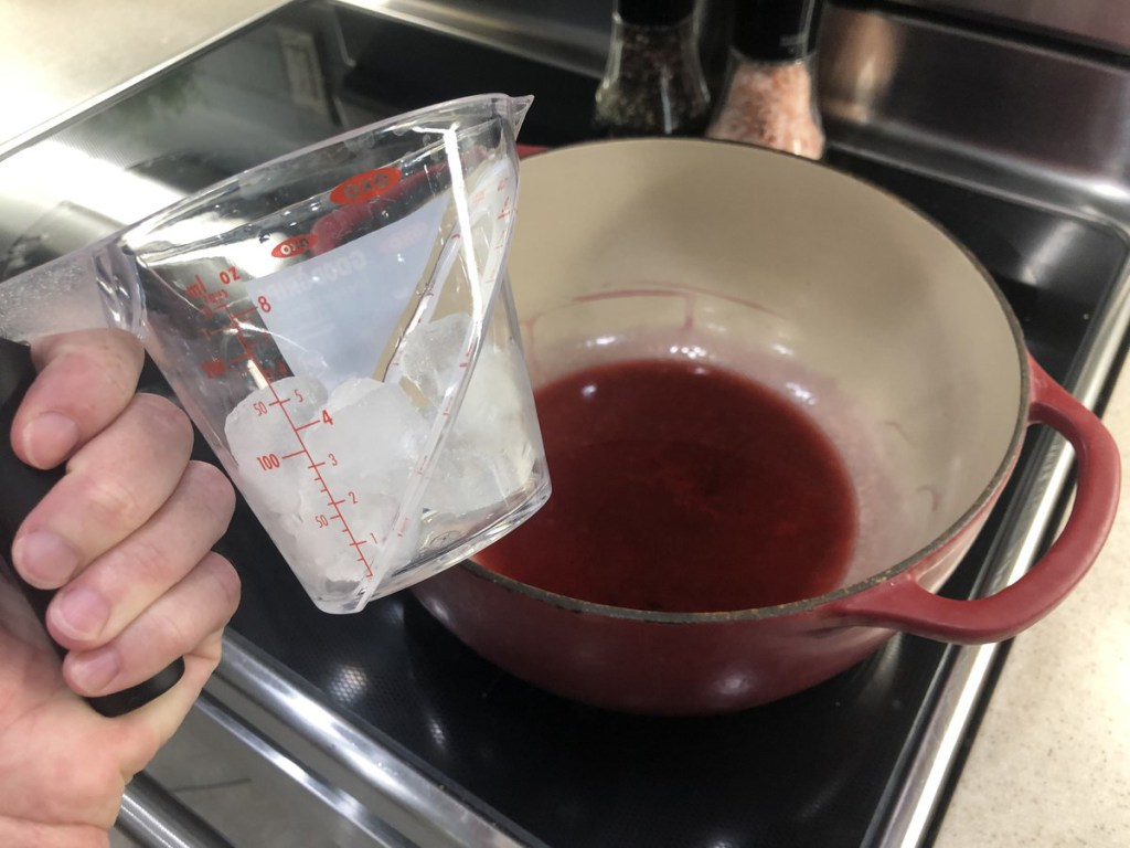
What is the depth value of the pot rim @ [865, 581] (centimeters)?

I'd say 56.0 centimeters.

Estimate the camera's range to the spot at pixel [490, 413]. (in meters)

Roughly 0.538 meters from the viewpoint.

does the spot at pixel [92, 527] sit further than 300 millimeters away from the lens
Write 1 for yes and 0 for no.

1

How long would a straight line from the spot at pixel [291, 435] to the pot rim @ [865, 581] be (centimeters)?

About 23.6 centimeters.

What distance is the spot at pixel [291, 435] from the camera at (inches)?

Its depth is about 19.9 inches.

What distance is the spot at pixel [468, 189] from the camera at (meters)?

It's about 0.510 meters away.

